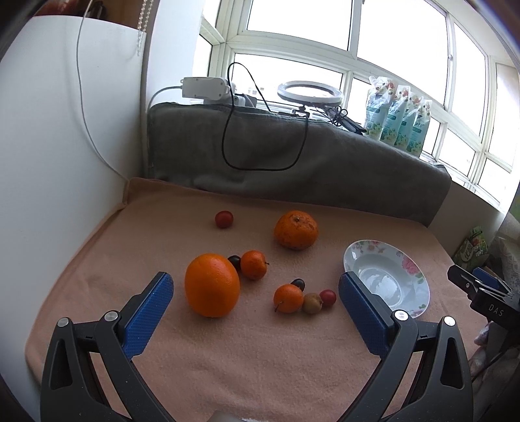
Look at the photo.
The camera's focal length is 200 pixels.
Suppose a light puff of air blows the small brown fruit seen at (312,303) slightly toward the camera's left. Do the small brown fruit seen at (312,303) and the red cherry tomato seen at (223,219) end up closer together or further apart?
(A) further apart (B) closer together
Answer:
(B) closer together
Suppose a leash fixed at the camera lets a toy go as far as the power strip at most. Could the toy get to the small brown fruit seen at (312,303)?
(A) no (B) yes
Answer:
(B) yes
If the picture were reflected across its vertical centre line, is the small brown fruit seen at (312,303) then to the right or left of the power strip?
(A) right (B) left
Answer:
(B) left
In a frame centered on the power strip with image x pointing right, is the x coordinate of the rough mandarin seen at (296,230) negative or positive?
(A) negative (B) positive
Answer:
(B) positive
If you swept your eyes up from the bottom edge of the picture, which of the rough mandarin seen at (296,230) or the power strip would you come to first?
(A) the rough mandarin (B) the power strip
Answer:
(A) the rough mandarin
